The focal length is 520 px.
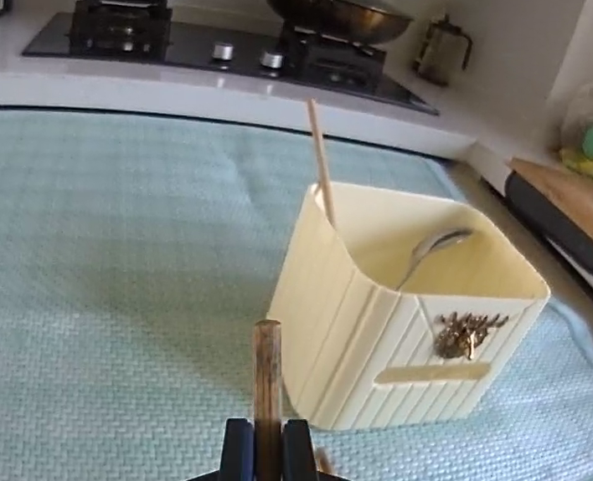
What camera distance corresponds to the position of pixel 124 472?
0.27 metres

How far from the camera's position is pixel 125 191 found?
53.3 centimetres

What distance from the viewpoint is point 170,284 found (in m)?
0.42

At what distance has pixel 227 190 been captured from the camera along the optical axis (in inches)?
23.43

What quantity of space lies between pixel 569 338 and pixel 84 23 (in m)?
0.90

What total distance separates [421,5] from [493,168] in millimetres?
708

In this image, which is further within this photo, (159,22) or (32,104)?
(159,22)

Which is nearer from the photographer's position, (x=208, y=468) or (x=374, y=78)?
(x=208, y=468)

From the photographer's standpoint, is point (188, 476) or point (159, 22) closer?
point (188, 476)

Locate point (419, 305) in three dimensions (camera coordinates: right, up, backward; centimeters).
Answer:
(6.9, -3.5, -28.2)

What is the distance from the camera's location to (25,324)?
33.4 centimetres

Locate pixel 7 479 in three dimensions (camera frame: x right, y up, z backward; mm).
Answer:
(-163, -132, -236)

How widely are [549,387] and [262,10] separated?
1.11 m

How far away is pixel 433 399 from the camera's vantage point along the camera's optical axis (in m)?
0.35

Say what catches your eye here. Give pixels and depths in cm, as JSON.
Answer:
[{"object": "chopstick", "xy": [267, 370], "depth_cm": 13.8}]

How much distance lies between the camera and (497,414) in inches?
15.54

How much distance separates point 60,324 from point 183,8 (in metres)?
1.03

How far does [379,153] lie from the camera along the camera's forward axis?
32.59 inches
